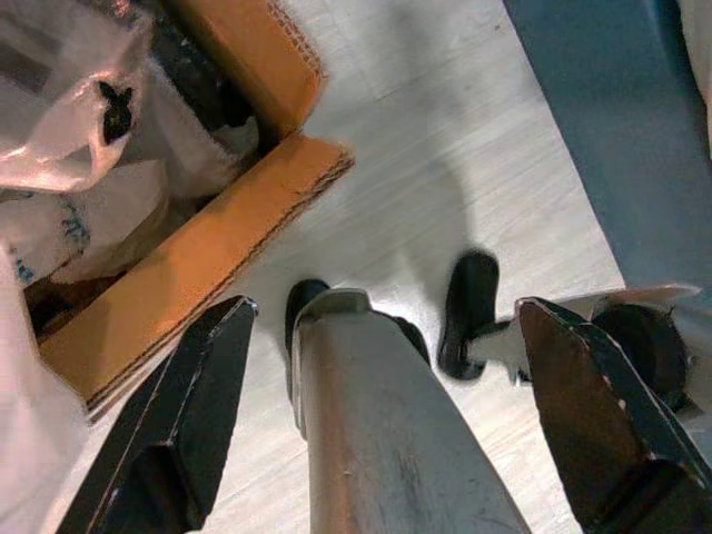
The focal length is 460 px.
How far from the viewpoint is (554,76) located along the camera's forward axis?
64.4 cm

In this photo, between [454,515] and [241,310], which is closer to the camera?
[241,310]

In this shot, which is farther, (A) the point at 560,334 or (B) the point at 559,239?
(B) the point at 559,239

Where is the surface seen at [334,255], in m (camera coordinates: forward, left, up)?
(0.625, 0.033, 0.010)

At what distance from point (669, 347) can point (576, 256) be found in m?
0.42

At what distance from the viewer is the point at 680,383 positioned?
0.29 m

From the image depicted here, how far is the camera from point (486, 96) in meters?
0.64

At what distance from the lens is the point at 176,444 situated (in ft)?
0.22

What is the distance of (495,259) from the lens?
66.2cm

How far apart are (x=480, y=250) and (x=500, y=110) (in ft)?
0.66

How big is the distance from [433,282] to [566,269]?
0.21 m

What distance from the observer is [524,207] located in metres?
0.66

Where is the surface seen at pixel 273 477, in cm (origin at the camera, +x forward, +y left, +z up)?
(62.8, 11.9, -30.0)

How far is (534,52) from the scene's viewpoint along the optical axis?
2.143ft

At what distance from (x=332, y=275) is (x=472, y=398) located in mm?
287

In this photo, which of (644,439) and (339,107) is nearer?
(644,439)

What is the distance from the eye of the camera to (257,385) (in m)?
0.62
